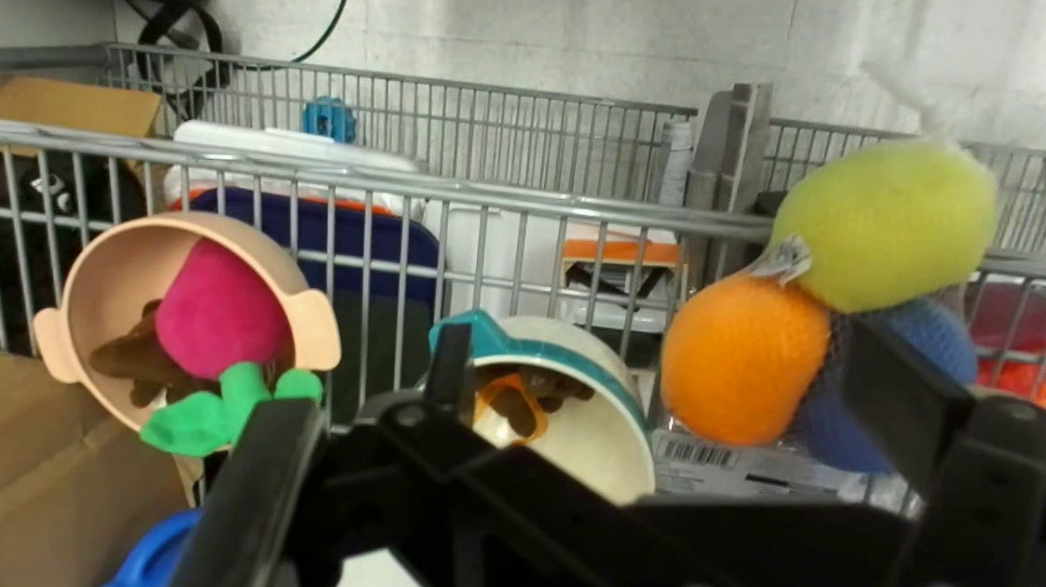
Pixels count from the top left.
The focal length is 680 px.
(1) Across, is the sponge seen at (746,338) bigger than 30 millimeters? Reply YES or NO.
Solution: YES.
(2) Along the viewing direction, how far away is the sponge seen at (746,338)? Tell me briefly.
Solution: The distance between the lens and the sponge seen at (746,338) is 0.291 meters.
